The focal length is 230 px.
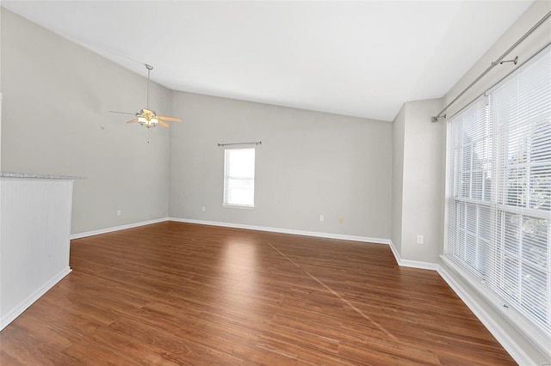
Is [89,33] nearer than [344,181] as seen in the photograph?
Yes

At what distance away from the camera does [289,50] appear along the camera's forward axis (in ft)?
7.78

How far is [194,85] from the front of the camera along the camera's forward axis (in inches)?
200

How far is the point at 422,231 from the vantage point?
3.10m

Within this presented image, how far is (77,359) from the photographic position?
4.66ft

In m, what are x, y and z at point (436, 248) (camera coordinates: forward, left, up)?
(3.05, -2.13, -0.88)

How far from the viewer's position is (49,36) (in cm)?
377

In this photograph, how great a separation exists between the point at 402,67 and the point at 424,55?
0.87 ft

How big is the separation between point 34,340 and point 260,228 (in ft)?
13.2

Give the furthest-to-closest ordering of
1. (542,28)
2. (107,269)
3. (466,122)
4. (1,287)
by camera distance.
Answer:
(107,269)
(466,122)
(1,287)
(542,28)

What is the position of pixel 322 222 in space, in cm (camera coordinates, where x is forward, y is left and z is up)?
(486, -99, -85)

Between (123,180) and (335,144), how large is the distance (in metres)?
4.74

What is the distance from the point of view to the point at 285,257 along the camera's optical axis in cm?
352

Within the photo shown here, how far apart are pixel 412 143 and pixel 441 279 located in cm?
174

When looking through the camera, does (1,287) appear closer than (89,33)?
Yes

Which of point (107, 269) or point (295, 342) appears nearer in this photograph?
point (295, 342)

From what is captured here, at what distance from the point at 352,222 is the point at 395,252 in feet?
3.59

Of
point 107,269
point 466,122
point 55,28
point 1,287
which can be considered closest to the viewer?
point 1,287

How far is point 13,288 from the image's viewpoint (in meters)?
1.81

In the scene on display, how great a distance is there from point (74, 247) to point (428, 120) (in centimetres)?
565

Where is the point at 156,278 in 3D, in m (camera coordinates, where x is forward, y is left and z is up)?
(2.64, 1.37, -1.10)

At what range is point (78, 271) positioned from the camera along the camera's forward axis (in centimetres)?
280

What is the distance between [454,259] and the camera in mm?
2629
